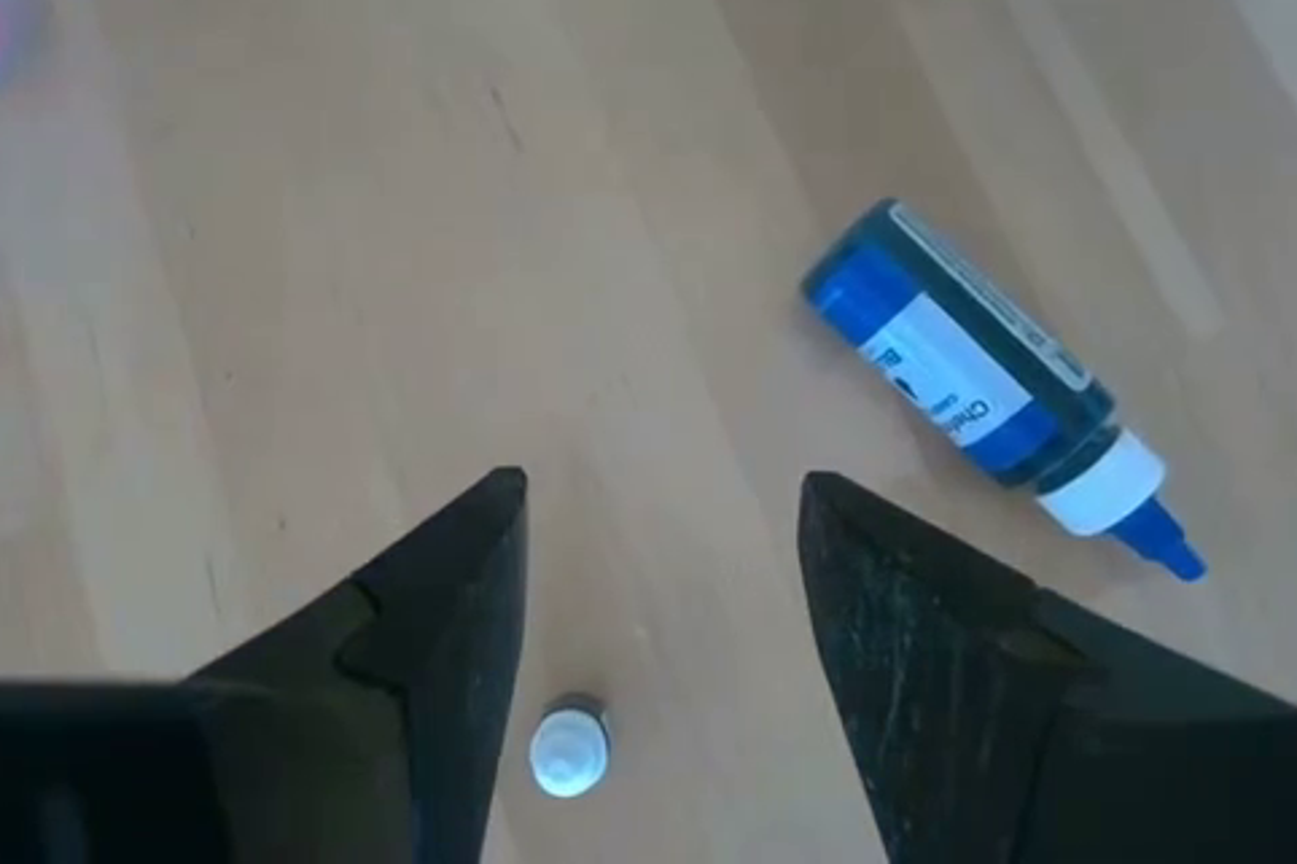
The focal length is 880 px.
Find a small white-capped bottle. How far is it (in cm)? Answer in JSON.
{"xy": [569, 749], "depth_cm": 20.2}
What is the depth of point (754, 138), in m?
0.261
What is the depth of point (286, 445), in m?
0.254
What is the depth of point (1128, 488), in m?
0.206
